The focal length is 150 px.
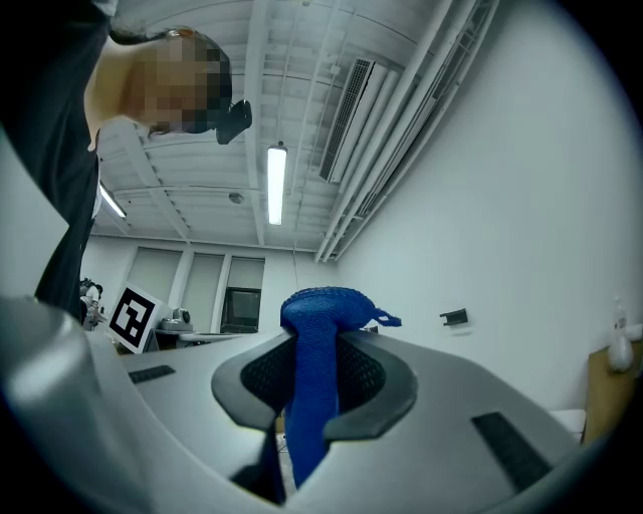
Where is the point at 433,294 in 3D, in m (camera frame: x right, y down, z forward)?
(0.949, 0.358, 1.046)

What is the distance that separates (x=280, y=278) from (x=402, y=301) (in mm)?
2209

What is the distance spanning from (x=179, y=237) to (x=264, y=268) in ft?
6.575

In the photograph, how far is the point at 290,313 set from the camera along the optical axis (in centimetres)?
9.2

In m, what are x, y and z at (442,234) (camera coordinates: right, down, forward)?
(1.001, -0.136, 1.016)

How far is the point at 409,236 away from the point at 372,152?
89.8 cm

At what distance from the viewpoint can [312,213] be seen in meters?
2.507

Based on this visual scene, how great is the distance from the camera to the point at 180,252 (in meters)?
2.664

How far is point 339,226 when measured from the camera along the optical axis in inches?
96.83

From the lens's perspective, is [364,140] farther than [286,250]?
No

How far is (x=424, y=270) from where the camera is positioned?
117.6cm

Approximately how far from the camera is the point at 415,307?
1.216 metres

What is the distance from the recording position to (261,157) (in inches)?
63.06

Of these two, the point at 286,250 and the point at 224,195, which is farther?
the point at 286,250

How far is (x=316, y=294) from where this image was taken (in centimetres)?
10.0

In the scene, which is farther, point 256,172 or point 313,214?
point 313,214

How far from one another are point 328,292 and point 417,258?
148.8 centimetres

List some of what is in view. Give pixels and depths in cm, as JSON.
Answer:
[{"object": "blue cloth", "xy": [319, 311], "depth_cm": 9.0}]
